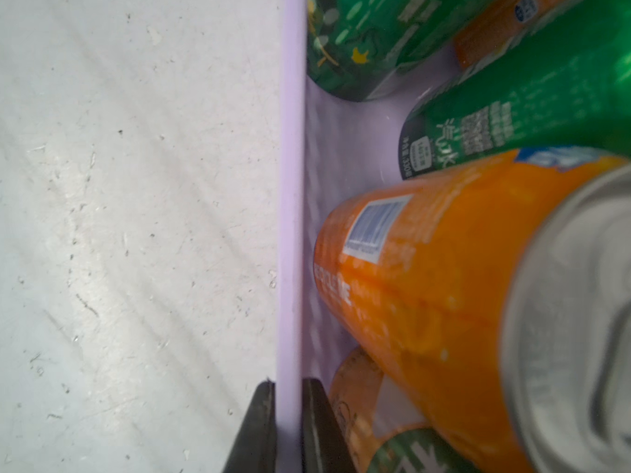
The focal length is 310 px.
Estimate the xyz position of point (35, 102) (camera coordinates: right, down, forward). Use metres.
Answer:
(-0.133, -0.059, 0.133)

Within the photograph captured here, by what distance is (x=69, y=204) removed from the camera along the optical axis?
0.451ft

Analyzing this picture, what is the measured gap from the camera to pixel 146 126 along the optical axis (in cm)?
14.3

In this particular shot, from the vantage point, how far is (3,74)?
5.12 inches

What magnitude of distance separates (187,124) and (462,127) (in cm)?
12.1

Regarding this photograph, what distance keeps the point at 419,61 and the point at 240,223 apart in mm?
104

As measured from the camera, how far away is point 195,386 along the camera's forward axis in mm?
151

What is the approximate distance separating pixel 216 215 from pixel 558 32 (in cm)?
13.8

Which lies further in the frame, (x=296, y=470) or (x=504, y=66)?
(x=504, y=66)

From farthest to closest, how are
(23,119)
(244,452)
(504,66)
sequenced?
(23,119), (504,66), (244,452)

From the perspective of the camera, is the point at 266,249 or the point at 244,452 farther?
the point at 266,249

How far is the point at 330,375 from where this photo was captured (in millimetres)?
152

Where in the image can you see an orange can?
(459,279)

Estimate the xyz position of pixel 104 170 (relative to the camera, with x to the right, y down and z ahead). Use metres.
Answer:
(-0.102, -0.030, 0.140)

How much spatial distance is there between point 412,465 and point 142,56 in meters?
0.186

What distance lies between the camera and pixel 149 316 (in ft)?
0.478

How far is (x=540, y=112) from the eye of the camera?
3.52 inches

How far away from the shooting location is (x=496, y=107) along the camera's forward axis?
10.2 centimetres
